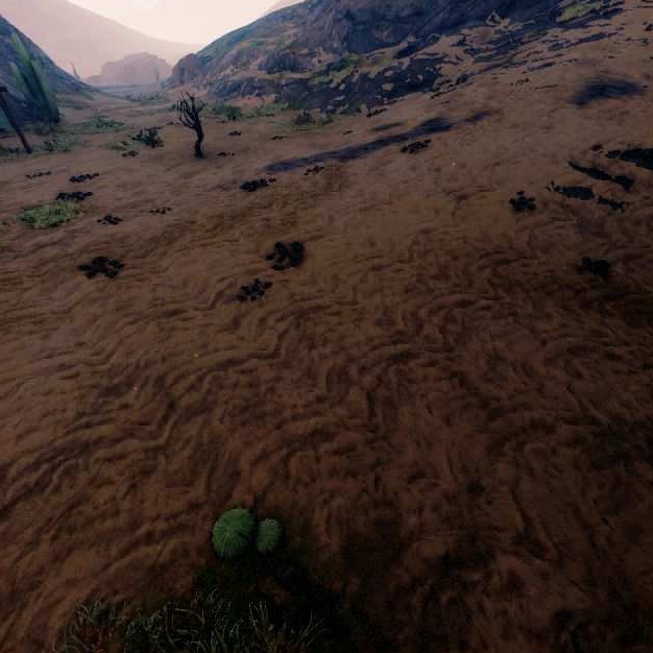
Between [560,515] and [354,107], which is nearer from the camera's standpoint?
[560,515]

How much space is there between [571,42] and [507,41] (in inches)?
154

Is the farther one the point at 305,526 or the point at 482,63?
the point at 482,63

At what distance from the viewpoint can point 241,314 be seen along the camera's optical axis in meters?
4.50

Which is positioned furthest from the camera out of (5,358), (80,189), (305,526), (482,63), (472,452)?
(482,63)

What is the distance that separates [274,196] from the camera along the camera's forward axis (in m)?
7.73

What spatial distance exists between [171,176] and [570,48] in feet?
42.1

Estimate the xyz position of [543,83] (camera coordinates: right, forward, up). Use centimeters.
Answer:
(609, 936, 679)

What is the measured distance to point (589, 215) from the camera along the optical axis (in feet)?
19.5

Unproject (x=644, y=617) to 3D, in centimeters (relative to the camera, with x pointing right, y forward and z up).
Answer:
(189, 201, -173)

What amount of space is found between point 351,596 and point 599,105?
10928mm

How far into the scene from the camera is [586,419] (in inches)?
121

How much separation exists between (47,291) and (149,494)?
415cm

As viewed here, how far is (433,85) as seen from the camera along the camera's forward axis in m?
13.9

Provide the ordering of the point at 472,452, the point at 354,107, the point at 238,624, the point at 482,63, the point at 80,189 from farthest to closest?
1. the point at 354,107
2. the point at 482,63
3. the point at 80,189
4. the point at 472,452
5. the point at 238,624

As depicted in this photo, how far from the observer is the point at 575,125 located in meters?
7.50

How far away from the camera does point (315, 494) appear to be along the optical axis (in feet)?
8.56

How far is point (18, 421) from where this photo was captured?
323cm

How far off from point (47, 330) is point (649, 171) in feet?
34.0

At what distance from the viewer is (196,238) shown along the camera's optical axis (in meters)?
6.24

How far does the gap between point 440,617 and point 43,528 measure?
2.85m

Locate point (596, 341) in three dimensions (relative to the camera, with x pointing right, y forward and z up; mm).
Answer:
(3095, 3853, -174)

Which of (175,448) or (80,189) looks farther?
(80,189)
